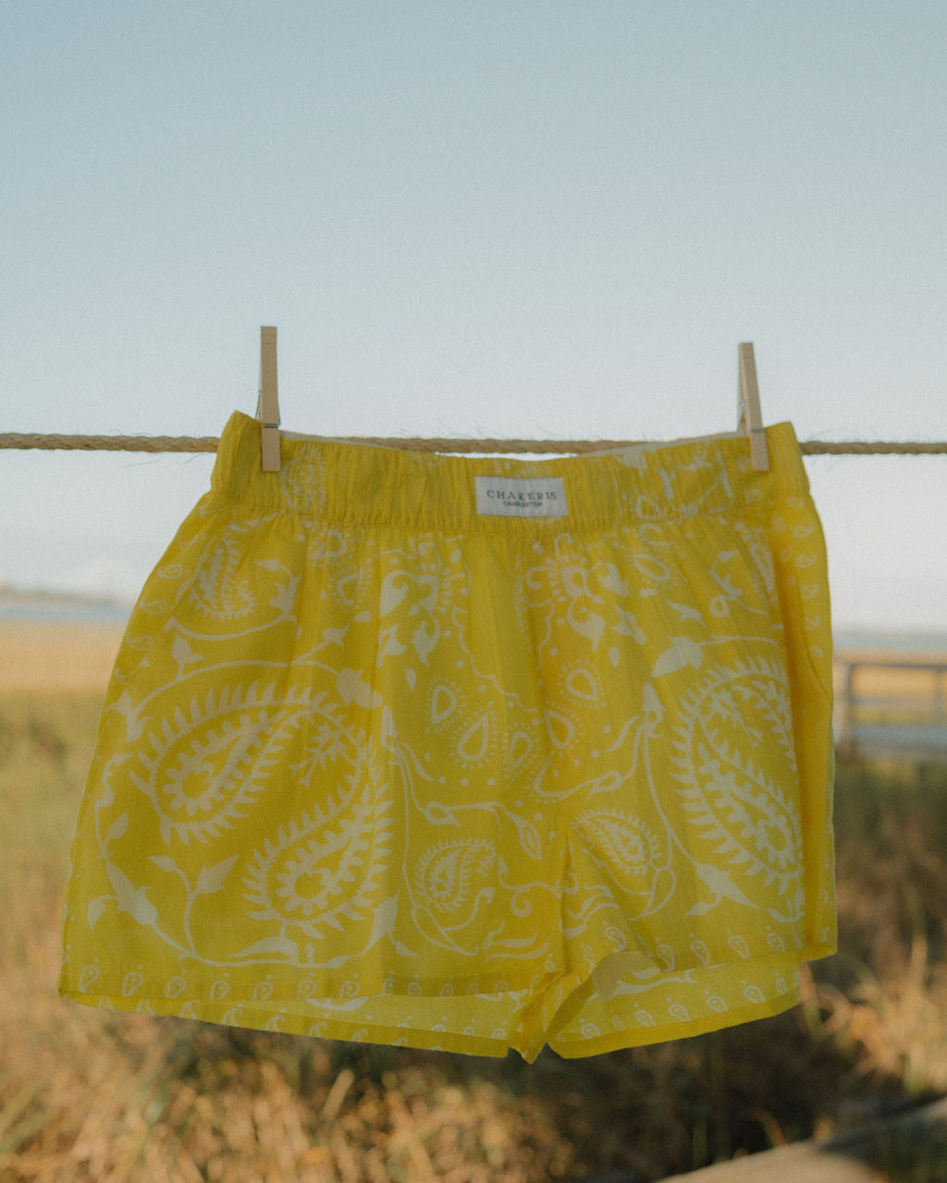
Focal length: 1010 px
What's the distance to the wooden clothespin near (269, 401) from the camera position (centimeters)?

50.1 cm.

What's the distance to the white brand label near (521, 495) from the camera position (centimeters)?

53.8 cm.

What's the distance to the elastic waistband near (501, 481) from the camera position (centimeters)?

53.9 cm.

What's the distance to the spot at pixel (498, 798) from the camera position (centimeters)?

48.6 cm.

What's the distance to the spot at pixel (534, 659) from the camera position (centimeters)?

52.2 cm.

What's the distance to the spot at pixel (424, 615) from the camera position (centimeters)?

50.3 cm.

